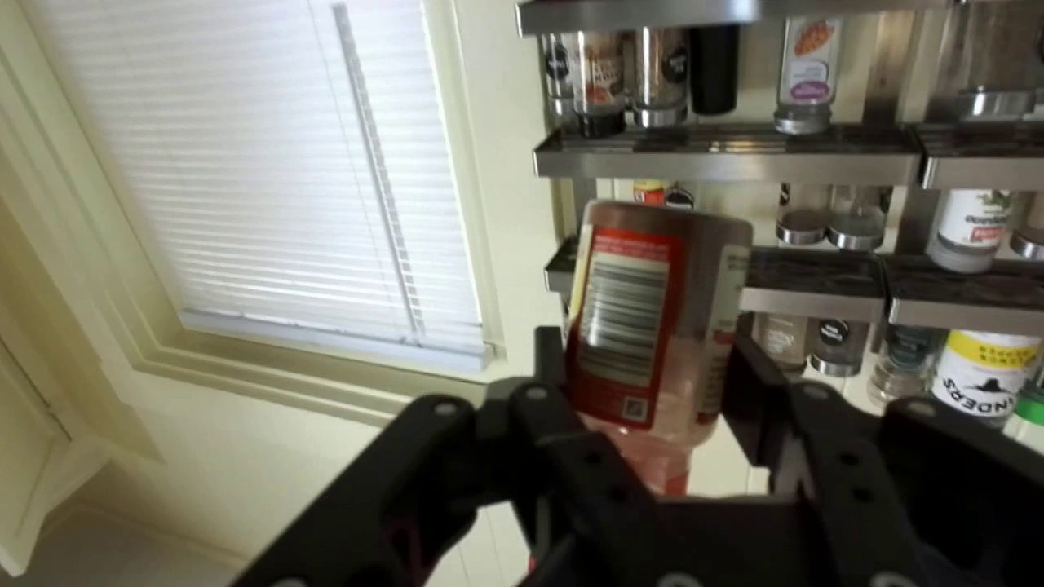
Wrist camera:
What is the distance between the camera and the red-capped spice bottle?
14.2 cm

What gripper opening do I need for the barcode?
1.9 cm

What's the real length of the barcode, longest dimension?
3.0 cm

Estimate depth: the barcode.
14.4 cm

